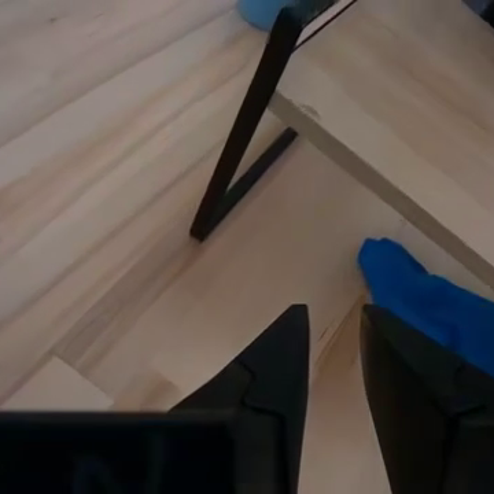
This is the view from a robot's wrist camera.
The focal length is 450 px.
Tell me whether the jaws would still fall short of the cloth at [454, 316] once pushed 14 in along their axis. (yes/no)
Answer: no
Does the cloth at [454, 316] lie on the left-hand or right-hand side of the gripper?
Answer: right
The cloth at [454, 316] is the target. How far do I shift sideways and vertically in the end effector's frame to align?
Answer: right: 4.4 in / down: 4.2 in
